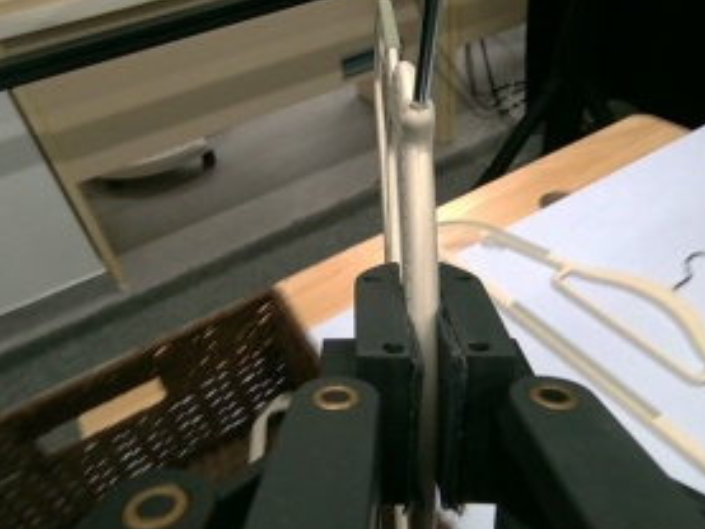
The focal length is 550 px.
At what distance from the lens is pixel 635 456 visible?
6.0 cm

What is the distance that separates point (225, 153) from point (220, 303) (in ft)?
2.61

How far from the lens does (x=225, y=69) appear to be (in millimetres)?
1423

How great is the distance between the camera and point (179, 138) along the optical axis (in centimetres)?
145.7

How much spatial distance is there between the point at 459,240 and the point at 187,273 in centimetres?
115.0

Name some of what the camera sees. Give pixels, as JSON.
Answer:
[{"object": "flat hanger", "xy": [632, 329]}]

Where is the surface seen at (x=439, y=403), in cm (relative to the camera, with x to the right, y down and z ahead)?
(1.3, 2.1, 8.4)

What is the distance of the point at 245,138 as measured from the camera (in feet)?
6.97

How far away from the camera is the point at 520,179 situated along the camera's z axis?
2.237ft

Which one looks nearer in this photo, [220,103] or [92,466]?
[92,466]

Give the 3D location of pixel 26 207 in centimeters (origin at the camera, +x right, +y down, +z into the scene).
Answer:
(-76.5, -13.4, 129.9)

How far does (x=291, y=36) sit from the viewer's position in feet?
4.81

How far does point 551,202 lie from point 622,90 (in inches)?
39.66

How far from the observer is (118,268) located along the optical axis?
1520 millimetres

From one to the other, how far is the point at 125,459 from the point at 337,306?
23.7cm

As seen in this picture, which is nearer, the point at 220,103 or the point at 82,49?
the point at 82,49

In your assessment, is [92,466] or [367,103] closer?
[92,466]

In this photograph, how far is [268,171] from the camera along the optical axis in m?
1.93
